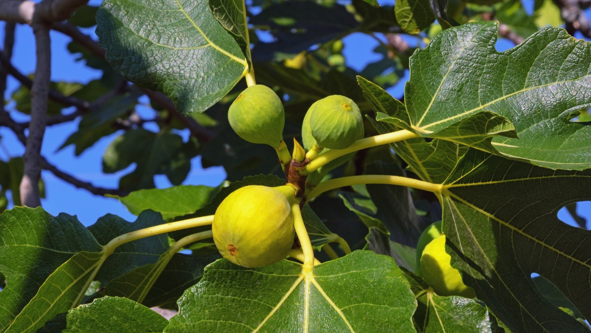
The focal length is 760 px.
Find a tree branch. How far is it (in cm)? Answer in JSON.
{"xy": [38, 117], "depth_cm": 70.5}
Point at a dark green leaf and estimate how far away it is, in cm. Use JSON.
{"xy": [300, 304], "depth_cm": 44.5}
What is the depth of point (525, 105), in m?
0.468
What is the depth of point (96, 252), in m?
0.500
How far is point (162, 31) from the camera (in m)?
0.562
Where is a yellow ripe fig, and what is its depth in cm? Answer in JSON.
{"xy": [255, 225], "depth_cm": 40.8}
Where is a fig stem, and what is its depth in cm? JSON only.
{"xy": [373, 181], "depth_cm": 48.5}
